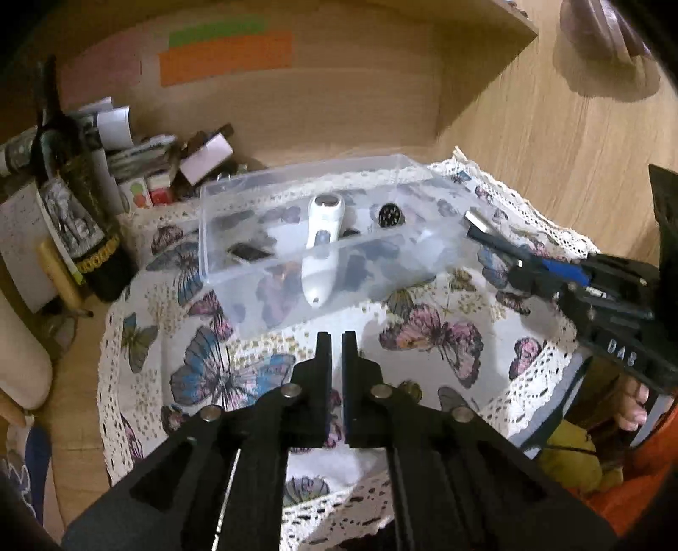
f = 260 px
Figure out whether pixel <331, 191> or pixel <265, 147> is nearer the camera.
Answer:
pixel <331, 191>
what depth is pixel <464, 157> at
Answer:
422 millimetres
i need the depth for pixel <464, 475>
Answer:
45 millimetres
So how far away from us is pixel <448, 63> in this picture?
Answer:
367 millimetres
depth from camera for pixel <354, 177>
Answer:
318 millimetres
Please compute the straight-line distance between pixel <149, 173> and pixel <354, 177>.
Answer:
257 millimetres
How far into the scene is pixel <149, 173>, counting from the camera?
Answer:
227 millimetres
